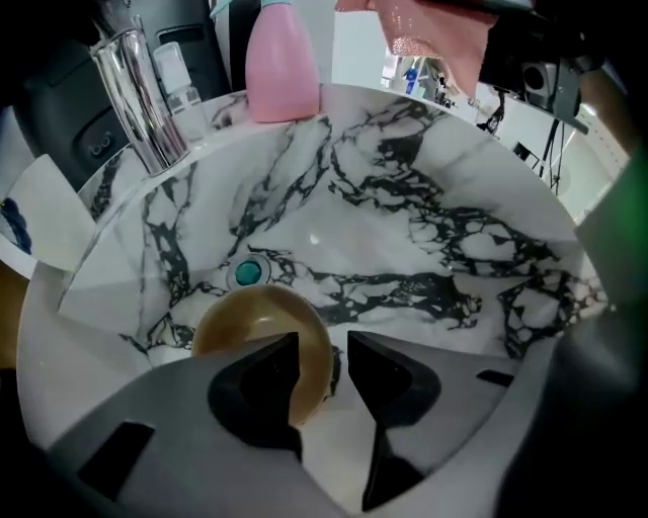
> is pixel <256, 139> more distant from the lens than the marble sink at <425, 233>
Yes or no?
No
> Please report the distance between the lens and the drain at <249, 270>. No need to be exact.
19 centimeters
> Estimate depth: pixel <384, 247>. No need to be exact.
21 centimeters
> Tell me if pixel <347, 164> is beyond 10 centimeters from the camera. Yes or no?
Yes
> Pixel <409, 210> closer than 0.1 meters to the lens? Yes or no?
No
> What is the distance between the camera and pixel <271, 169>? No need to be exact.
16 centimeters
